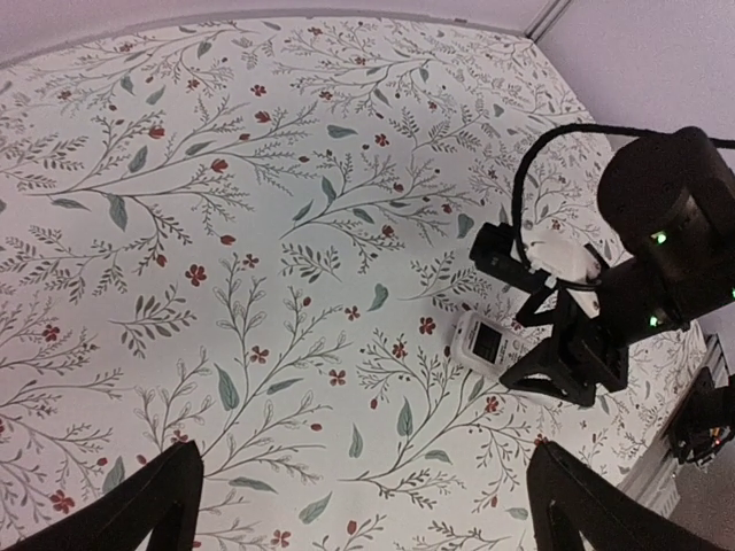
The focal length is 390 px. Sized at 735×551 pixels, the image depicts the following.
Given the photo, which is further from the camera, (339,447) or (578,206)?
(578,206)

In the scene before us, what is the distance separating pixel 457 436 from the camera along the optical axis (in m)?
0.309

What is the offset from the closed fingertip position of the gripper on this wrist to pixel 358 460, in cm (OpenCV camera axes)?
(-0.5, 9.3, 18.3)

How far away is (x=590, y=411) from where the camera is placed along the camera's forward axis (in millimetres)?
369

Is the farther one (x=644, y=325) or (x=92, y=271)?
(x=92, y=271)

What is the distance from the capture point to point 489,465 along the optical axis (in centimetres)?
30.8

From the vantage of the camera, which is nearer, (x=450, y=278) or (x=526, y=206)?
(x=450, y=278)

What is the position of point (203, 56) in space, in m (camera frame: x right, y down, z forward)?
(-0.179, -0.237, 0.368)

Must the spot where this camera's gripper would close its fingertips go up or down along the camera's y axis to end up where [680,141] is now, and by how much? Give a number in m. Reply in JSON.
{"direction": "up", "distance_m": 0.119}

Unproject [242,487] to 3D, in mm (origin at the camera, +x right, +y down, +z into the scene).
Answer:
(-86, 155, 240)

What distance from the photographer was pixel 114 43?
337mm

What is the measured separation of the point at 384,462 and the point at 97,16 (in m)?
0.566

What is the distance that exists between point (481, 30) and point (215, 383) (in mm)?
696

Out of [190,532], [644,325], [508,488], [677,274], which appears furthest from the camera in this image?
[508,488]

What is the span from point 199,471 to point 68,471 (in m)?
0.213

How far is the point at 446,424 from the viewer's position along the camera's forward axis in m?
0.309

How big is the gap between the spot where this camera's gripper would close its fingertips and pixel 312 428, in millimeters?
197

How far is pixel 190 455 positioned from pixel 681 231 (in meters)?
0.218

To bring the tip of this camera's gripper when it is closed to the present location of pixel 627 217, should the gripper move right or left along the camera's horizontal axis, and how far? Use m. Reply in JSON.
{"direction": "right", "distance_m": 0.131}

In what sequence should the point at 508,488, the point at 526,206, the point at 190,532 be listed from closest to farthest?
the point at 190,532, the point at 508,488, the point at 526,206

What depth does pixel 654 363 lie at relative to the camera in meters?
0.439

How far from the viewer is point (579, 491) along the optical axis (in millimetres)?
68

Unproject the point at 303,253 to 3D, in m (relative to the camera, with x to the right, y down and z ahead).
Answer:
(-0.051, -0.014, 0.324)

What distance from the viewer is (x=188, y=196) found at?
1.005ft

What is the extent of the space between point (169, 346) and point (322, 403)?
12.2cm

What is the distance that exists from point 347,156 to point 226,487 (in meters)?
0.311

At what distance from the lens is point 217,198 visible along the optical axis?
1.034 ft
